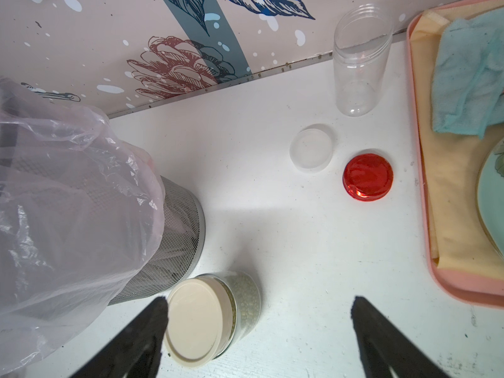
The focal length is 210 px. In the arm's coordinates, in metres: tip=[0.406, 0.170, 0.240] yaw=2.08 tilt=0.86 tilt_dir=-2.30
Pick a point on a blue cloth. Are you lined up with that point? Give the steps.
Blue cloth: at (495, 46)
Where the gripper would land if it went straight down: (317, 280)
Gap right in the picture ≈ 0.241 m
Gap up in the picture ≈ 0.261 m
Picture right, in the arm's axes = (cos(yaw), sin(yaw)) = (cos(2.08), sin(2.08)) = (-0.487, 0.873)
Picture up, in the arm's axes = (-sin(yaw), cos(yaw)) = (-0.873, -0.487)
Move = gap right × picture right + gap up × picture up = 0.241 × (-0.487, 0.873) + 0.261 × (-0.873, -0.487) = (-0.345, 0.083) m
Target = tip + move = (0.406, 0.170) + (-0.345, 0.083) = (0.061, 0.253) m
Length of the move = √((-0.345)² + 0.083²) = 0.355 m
Lined up (within 0.02 m)? 0.355 ≥ 0.02, so no
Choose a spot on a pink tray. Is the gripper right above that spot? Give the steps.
Pink tray: at (474, 289)
Where the gripper would land if it went straight down: (317, 280)
Gap right in the picture ≈ 0.169 m
Gap up in the picture ≈ -0.004 m
Picture right, in the arm's axes = (cos(yaw), sin(yaw)) = (cos(2.08), sin(2.08)) = (-0.487, 0.873)
Picture up, in the arm's axes = (-sin(yaw), cos(yaw)) = (-0.873, -0.487)
Move = gap right × picture right + gap up × picture up = 0.169 × (-0.487, 0.873) + (-0.004) × (-0.873, -0.487) = (-0.079, 0.149) m
Target = tip + move = (0.406, 0.170) + (-0.079, 0.149) = (0.327, 0.319) m
Length of the move = √((-0.079)² + 0.149²) = 0.169 m
Lined up (within 0.02 m)? 0.169 ≥ 0.02, so no
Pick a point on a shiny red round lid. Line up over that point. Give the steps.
Shiny red round lid: at (369, 172)
Where the gripper would land if it went straight down: (317, 280)
Gap right in the picture ≈ 0.083 m
Gap up in the picture ≈ 0.134 m
Picture right, in the arm's axes = (cos(yaw), sin(yaw)) = (cos(2.08), sin(2.08)) = (-0.487, 0.873)
Picture up, in the arm's axes = (-sin(yaw), cos(yaw)) = (-0.873, -0.487)
Move = gap right × picture right + gap up × picture up = 0.083 × (-0.487, 0.873) + 0.134 × (-0.873, -0.487) = (-0.157, 0.007) m
Target = tip + move = (0.406, 0.170) + (-0.157, 0.007) = (0.249, 0.177) m
Length of the move = √((-0.157)² + 0.007²) = 0.157 m
Lined up already (within 0.02 m)? 0.157 ≥ 0.02, so no
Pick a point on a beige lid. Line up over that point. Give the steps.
Beige lid: at (201, 315)
Where the gripper would land if it went straight down: (317, 280)
Gap right in the picture ≈ -0.110 m
Gap up in the picture ≈ -0.030 m
Picture right, in the arm's axes = (cos(yaw), sin(yaw)) = (cos(2.08), sin(2.08)) = (-0.487, 0.873)
Picture up, in the arm's axes = (-sin(yaw), cos(yaw)) = (-0.873, -0.487)
Move = gap right × picture right + gap up × picture up = -0.110 × (-0.487, 0.873) + (-0.030) × (-0.873, -0.487) = (0.080, -0.081) m
Target = tip + move = (0.406, 0.170) + (0.080, -0.081) = (0.486, 0.089) m
Length of the move = √(0.080² + (-0.081)²) = 0.114 m
Lined up already (within 0.02 m)? 0.114 ≥ 0.02, so no
